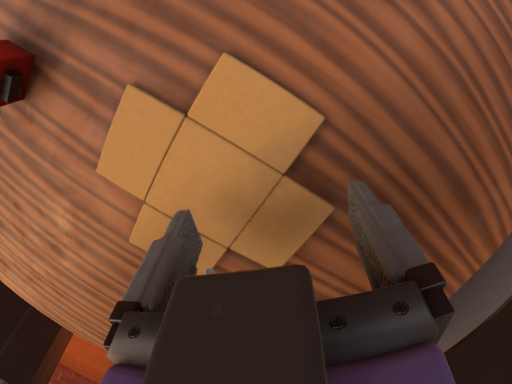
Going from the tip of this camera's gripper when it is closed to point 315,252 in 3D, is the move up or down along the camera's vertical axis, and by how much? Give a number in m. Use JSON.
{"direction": "down", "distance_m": 0.039}

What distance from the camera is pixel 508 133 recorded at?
16.3 cm

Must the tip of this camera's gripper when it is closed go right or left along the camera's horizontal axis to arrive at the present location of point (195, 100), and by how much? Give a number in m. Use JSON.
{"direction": "left", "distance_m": 0.049}

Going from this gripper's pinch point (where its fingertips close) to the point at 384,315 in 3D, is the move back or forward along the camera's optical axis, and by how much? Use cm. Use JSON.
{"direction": "back", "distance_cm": 10.0}

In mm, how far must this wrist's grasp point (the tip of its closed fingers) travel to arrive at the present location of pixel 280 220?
46

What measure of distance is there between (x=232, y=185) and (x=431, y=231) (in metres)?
0.193

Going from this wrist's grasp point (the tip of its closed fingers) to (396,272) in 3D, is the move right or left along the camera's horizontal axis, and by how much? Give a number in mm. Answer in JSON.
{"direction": "right", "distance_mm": 41}

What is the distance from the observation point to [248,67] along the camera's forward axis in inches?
6.01

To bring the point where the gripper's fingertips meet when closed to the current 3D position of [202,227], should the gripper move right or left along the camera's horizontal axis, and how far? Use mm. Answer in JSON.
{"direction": "left", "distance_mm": 52}

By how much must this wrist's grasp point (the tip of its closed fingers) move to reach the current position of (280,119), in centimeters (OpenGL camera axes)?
(0.7, 6.2, -1.0)

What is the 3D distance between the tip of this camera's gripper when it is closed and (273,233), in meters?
0.054

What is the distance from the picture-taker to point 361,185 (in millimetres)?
137

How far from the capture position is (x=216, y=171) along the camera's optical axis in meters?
0.185

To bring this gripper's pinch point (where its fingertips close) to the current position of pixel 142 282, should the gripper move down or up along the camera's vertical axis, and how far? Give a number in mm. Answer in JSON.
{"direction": "down", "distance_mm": 25}

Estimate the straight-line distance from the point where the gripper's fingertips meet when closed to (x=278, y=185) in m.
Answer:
0.038

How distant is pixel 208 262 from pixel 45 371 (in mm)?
1652

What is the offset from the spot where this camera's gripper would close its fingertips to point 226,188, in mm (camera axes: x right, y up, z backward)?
(-30, 17, -34)

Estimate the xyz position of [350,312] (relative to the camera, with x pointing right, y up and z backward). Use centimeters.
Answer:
(2.5, -3.2, -6.2)

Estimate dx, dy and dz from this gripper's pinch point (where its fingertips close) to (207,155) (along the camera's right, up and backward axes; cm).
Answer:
(-4.3, 4.0, -2.2)

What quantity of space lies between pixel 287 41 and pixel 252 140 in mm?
71
